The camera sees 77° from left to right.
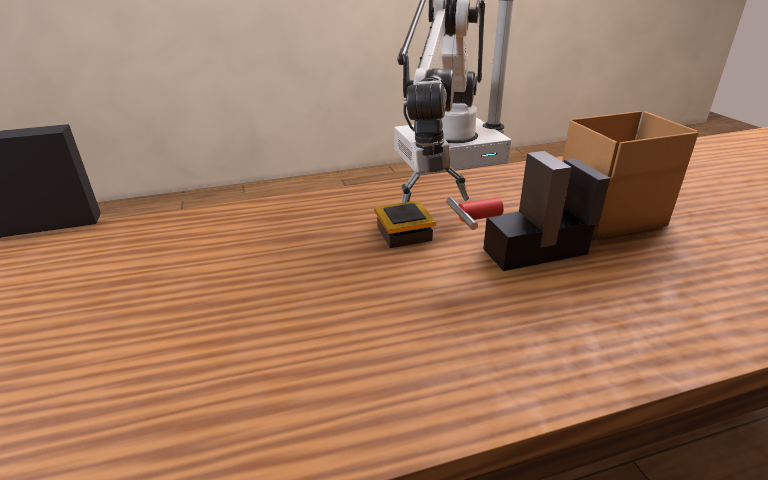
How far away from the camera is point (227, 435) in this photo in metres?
0.65

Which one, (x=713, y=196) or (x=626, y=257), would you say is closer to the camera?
(x=626, y=257)

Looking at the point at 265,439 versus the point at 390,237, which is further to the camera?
the point at 390,237

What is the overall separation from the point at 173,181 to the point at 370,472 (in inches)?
112.25

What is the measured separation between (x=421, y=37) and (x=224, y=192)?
158.7 cm

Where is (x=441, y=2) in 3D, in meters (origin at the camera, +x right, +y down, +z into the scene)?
(0.159, -0.656, 1.336)

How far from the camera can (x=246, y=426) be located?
0.67 m

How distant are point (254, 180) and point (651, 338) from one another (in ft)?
9.14

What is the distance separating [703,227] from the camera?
1.11m

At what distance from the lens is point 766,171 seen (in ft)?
4.51

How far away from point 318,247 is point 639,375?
65.3cm

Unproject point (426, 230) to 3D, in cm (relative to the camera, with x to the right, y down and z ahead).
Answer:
(9.3, -2.1, 106.0)

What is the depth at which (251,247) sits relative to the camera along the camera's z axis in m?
1.07

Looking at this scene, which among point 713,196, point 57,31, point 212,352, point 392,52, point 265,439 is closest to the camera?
point 265,439

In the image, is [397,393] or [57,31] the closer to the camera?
[397,393]

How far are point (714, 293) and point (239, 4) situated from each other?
267.1cm

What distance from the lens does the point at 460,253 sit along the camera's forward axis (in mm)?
1033

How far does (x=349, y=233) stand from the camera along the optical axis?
1113 mm

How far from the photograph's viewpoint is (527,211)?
0.99 m

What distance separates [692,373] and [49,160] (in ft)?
4.30

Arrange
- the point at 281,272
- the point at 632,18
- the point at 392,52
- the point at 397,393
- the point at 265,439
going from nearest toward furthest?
1. the point at 265,439
2. the point at 397,393
3. the point at 281,272
4. the point at 392,52
5. the point at 632,18

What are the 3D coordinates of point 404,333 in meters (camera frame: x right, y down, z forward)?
(0.035, 0.159, 0.821)

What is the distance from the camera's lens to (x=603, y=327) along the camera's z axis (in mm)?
826
